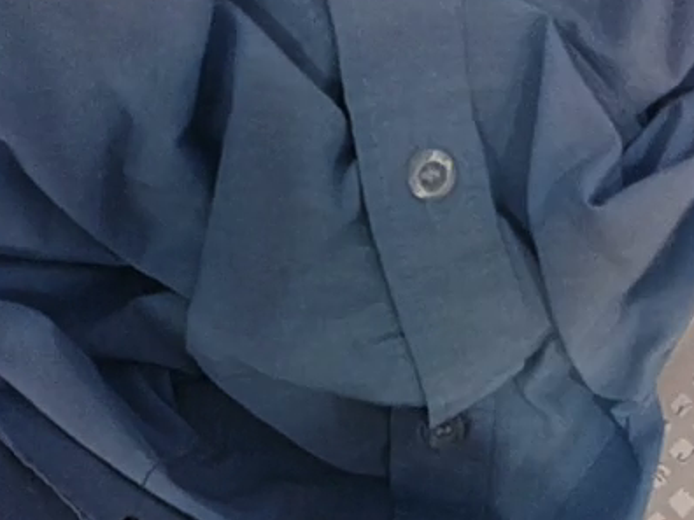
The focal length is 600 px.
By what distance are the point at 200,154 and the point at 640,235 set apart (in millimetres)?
100

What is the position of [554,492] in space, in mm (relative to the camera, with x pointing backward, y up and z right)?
(-147, -63, 56)

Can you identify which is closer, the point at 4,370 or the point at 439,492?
the point at 4,370

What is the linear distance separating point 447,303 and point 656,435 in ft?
0.244

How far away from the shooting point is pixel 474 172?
0.127 metres

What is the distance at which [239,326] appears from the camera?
5.28 inches

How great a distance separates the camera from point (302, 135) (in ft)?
0.405

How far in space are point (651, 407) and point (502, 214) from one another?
0.239 ft

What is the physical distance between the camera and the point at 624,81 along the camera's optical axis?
124 mm

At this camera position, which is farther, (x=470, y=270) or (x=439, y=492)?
(x=439, y=492)

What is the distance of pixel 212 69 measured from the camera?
124 millimetres

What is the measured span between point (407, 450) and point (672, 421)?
0.357 ft

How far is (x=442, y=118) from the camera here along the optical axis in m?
0.125

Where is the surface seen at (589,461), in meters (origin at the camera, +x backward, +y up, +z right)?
(-0.148, -0.055, 0.066)

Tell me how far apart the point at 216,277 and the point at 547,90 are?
8.3cm

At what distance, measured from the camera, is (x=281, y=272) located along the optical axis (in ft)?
0.433

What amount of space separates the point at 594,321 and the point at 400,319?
0.155ft

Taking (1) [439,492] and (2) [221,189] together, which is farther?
(1) [439,492]

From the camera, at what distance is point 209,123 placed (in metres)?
0.128

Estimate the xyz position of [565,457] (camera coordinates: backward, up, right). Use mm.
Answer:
(-147, -53, 58)

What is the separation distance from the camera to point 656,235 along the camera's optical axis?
0.124m
